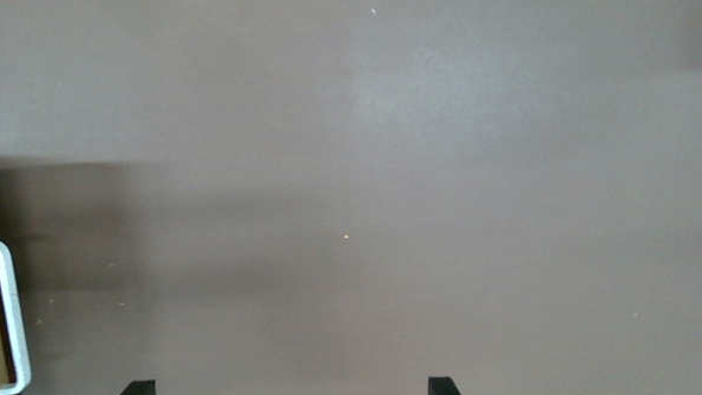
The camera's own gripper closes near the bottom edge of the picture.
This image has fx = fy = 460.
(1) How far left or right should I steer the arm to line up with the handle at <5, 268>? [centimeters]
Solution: 30.7 cm left.
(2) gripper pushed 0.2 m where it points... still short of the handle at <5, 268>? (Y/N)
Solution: Y.
